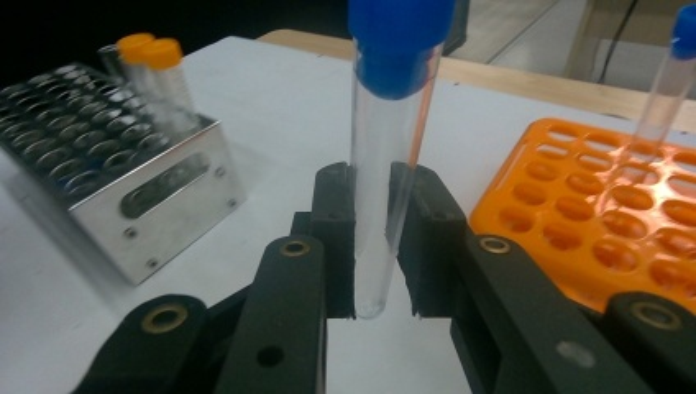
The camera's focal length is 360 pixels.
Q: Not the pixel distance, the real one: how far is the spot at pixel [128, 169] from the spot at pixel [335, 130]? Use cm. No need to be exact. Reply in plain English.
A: Measured in 3D, the distance from the spot at pixel [128, 169] to the spot at pixel [335, 130] is 19 centimetres.
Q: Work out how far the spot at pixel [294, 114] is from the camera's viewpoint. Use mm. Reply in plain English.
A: The depth of the spot at pixel [294, 114] is 384 millimetres.
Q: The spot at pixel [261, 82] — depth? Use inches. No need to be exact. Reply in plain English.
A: The distance from the camera to the spot at pixel [261, 82] is 18 inches.
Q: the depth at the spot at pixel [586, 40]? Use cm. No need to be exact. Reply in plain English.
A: The depth of the spot at pixel [586, 40] is 127 centimetres.
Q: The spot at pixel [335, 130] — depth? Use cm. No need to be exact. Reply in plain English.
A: In this image, the depth of the spot at pixel [335, 130] is roughly 35 centimetres.
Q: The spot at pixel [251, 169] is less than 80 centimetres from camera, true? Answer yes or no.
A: yes
